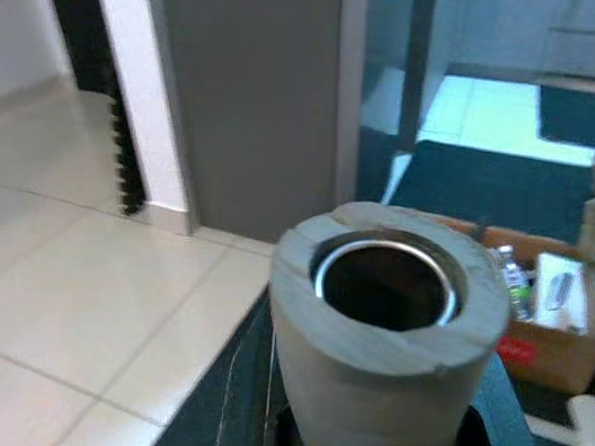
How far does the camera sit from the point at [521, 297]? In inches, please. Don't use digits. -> Forty-one inches.
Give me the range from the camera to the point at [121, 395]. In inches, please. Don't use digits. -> Thirty-nine inches.
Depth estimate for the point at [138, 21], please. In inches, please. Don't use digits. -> Forty-four inches.
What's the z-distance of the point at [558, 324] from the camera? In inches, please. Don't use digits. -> Thirty-eight inches.
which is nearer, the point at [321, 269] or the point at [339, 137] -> The point at [321, 269].
